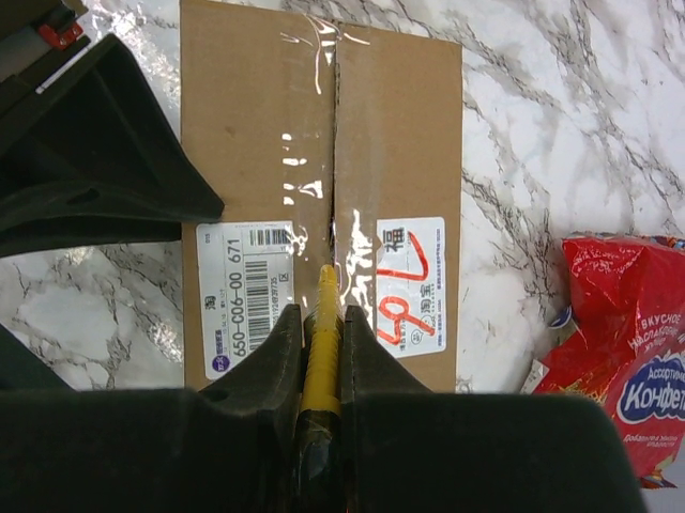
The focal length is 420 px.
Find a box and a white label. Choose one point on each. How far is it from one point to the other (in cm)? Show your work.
Box: at (322, 125), depth ≈ 20.5 cm
White label: at (243, 257), depth ≈ 20.0 cm
Difference in the image plane ≈ 7.4 cm
Depth difference = 20.5 - 20.0 = 0.5 cm
Total distance = √(difference in the image plane² + depth difference²) = √(7.4² + 0.5²) = 7.4 cm
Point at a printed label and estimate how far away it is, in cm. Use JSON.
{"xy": [655, 390], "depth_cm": 34.6}
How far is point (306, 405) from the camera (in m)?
0.09
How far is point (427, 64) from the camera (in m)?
0.22
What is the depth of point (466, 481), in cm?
3.0
